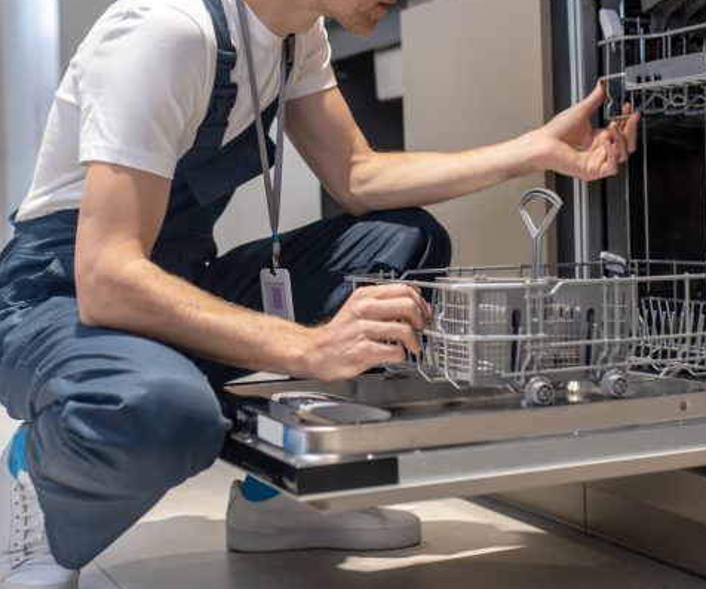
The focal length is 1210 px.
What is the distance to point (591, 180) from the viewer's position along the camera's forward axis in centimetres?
161

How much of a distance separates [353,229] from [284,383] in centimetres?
33

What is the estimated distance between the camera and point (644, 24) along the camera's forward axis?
1.63m

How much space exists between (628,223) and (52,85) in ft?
10.7

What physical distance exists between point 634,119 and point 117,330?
0.70 metres

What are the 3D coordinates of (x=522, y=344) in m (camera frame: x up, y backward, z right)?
(-0.05, -1.23, 0.17)

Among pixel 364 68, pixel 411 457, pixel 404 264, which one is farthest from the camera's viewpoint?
pixel 364 68

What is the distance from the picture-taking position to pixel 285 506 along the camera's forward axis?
1670 millimetres

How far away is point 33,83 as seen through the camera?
481 centimetres

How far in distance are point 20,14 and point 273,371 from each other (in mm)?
4135

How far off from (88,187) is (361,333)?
368 millimetres

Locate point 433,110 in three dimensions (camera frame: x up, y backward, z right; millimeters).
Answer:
(298, -1950, 131)

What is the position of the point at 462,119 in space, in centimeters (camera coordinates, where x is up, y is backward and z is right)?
(27, -188, 17)

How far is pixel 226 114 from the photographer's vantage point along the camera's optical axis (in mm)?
1518

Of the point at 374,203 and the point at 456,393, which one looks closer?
the point at 456,393

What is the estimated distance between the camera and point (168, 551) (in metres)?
1.68

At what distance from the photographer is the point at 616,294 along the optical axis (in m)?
1.25

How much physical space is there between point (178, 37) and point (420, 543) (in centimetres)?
77

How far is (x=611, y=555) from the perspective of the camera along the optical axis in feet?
5.25

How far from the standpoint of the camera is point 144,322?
1.33 meters

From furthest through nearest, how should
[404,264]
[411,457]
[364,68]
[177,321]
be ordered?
[364,68]
[404,264]
[177,321]
[411,457]

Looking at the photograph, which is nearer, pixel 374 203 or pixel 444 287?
pixel 444 287
